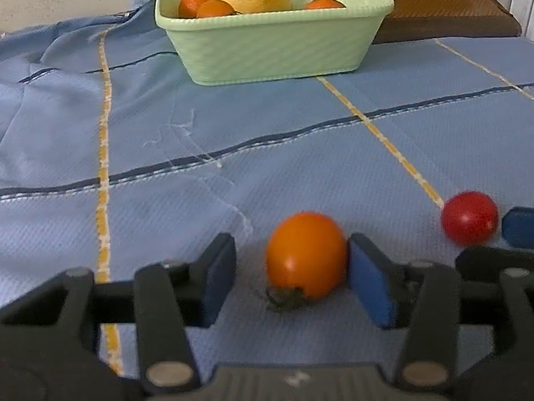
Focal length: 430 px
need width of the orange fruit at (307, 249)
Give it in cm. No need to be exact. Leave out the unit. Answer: 3
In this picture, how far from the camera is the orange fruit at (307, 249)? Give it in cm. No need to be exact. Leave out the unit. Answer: 14
